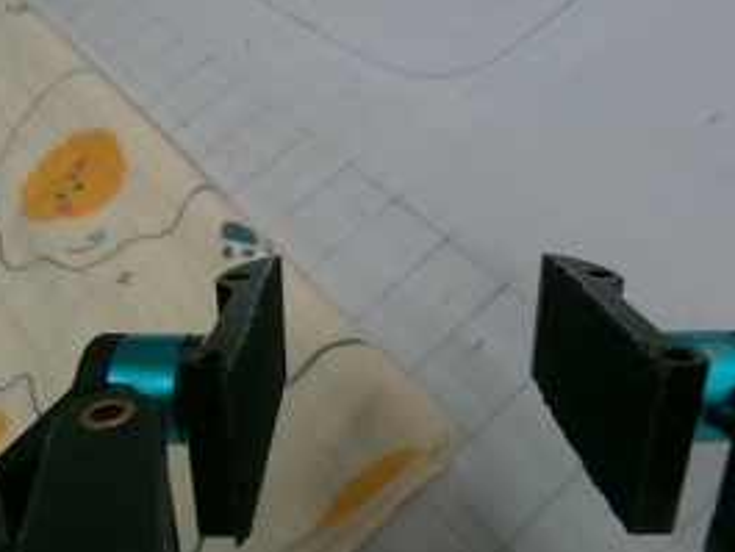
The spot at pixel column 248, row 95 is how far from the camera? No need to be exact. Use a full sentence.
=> From the viewpoint of this photo, the spot at pixel column 248, row 95 is 8 in away.
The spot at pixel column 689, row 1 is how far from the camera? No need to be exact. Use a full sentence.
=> From the viewpoint of this photo, the spot at pixel column 689, row 1 is 7 in away.
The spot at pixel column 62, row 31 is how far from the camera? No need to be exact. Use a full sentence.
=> From the viewpoint of this photo, the spot at pixel column 62, row 31 is 9 in away.
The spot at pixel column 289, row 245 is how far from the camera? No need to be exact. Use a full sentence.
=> From the viewpoint of this photo, the spot at pixel column 289, row 245 is 6 in away.
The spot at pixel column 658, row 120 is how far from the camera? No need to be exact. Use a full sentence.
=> From the viewpoint of this photo, the spot at pixel column 658, row 120 is 6 in away.
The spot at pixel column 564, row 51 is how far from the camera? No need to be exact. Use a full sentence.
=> From the viewpoint of this photo, the spot at pixel column 564, row 51 is 7 in away.
